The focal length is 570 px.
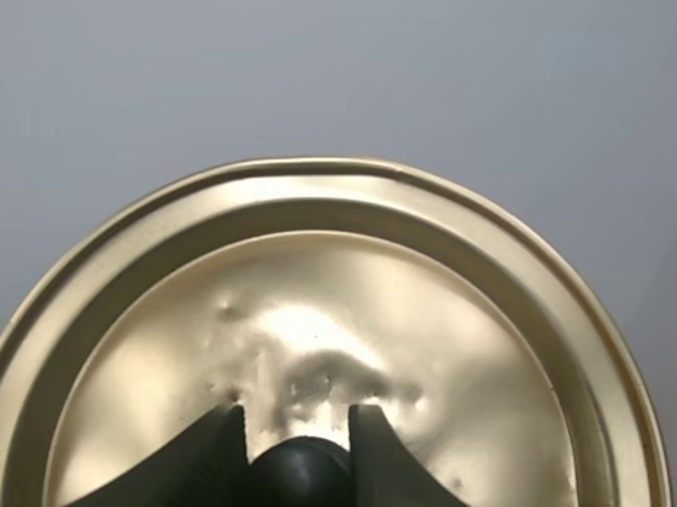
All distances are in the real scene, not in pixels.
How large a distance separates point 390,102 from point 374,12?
0.054m

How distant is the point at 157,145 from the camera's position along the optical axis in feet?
1.113

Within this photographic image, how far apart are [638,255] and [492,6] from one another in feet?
0.655

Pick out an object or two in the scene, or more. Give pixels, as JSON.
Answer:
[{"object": "lid", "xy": [464, 378]}]

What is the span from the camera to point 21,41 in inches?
12.43

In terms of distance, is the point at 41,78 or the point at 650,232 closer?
the point at 41,78

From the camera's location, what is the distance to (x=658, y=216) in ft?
1.288

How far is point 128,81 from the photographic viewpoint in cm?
33.0

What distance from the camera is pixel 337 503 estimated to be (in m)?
0.113

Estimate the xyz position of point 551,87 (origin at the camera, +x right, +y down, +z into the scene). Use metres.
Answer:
(0.137, -0.107, 0.364)

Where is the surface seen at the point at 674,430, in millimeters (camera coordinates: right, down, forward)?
(290, 153, 465)

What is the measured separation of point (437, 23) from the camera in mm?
350

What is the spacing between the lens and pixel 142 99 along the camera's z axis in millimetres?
333

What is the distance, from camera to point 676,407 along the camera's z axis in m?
0.453

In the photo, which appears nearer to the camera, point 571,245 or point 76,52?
point 76,52

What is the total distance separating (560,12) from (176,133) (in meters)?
0.251
